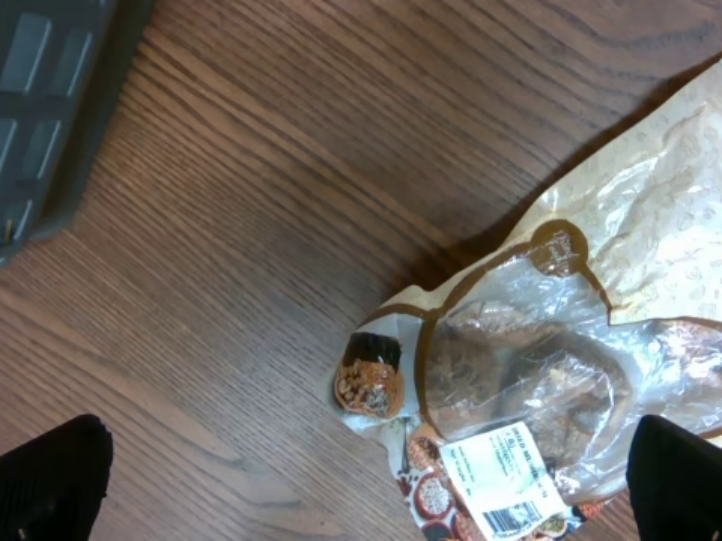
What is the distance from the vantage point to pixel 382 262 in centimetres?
22.6

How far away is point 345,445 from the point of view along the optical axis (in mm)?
250

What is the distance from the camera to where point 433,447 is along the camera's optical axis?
0.216 metres

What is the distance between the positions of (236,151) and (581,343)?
0.173 m

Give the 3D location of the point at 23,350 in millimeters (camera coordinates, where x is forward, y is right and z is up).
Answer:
(280, -195, -47)

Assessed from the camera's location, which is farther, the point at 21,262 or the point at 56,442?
the point at 21,262

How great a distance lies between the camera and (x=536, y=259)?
19.7cm

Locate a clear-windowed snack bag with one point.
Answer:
(585, 374)

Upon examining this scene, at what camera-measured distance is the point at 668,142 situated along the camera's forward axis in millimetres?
175

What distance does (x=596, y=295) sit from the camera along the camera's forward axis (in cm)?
19.0

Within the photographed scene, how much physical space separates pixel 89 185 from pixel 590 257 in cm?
23.9

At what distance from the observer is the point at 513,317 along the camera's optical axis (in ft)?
0.651

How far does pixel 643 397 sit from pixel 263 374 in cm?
17.3

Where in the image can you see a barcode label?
(503, 481)

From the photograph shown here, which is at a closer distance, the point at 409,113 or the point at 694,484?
the point at 694,484

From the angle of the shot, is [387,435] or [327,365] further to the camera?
[327,365]

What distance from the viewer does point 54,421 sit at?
0.286m

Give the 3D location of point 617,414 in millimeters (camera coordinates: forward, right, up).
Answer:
(196, 104, -58)

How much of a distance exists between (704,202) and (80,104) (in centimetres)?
24.1
